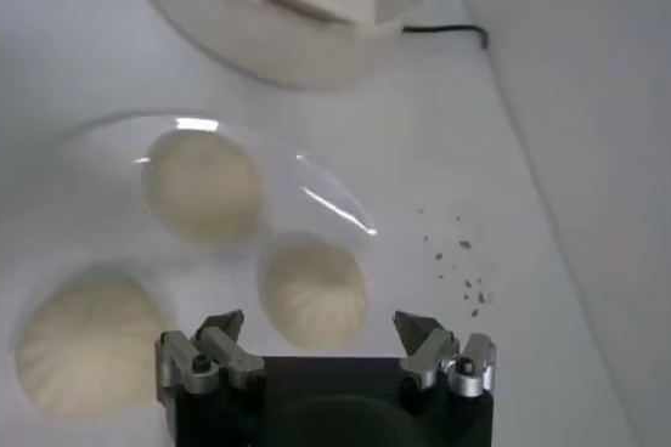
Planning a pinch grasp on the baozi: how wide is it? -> 83 millimeters
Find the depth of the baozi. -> 300 millimeters
